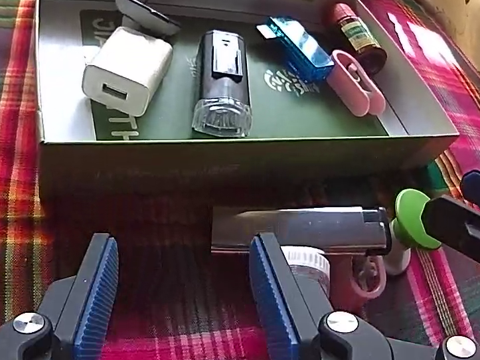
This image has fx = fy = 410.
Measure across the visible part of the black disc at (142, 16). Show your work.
Physical size ≈ 3.8 cm
Opposite edges: (115, 5), (178, 31)
Size in the image = √((178 − 115)² + (31 − 5)²) = 68 px
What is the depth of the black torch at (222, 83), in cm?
20.5
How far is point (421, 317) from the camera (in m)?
0.167
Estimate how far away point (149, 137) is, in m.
0.190
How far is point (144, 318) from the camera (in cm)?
13.9
